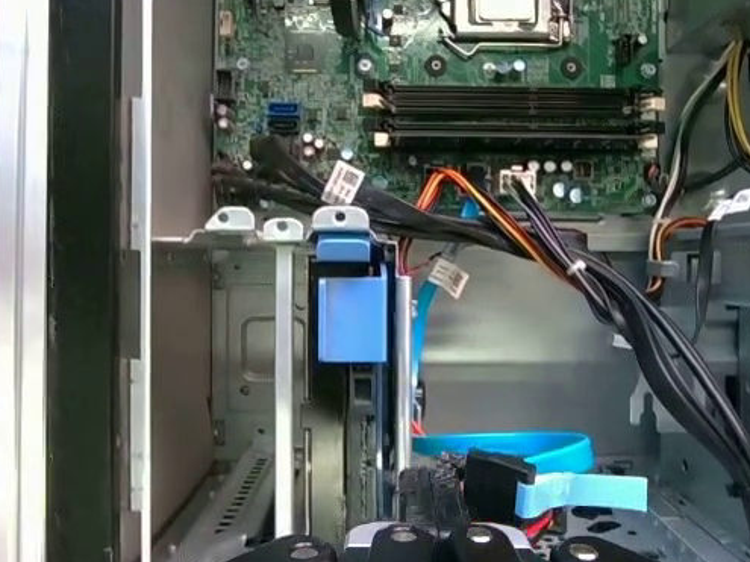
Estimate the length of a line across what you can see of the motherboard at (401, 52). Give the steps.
Physical span ≈ 24.4 cm
Edges: (215, 52), (658, 52)
Span in the image = 658 - 215 = 443 px
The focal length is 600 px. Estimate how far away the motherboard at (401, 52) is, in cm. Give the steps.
Depth = focal length * physical span / span in the image = 600 * 24.4 / 443 = 33.0 cm
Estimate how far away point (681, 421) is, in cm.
22.5
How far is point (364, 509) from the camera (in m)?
0.191
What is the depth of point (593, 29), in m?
0.331
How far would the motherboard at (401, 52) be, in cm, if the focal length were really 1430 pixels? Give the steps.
Depth = focal length * physical span / span in the image = 1430 * 24.4 / 443 = 78.8 cm
